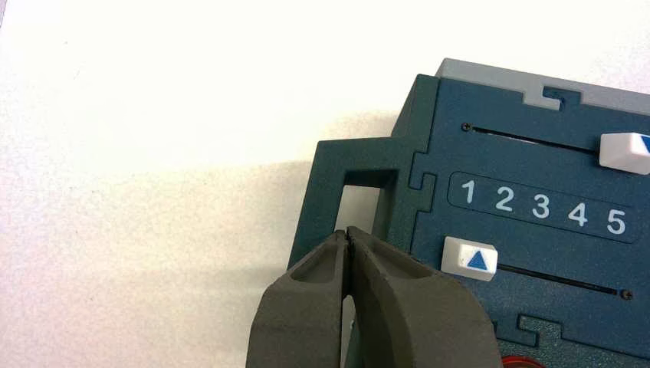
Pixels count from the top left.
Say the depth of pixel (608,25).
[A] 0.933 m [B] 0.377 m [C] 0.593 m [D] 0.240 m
D

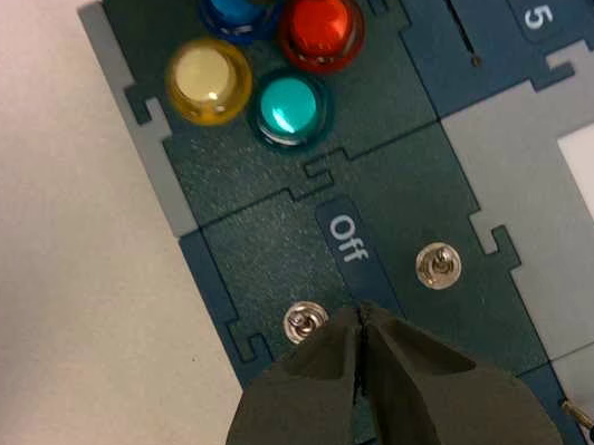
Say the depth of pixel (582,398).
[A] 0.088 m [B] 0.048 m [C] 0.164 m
C

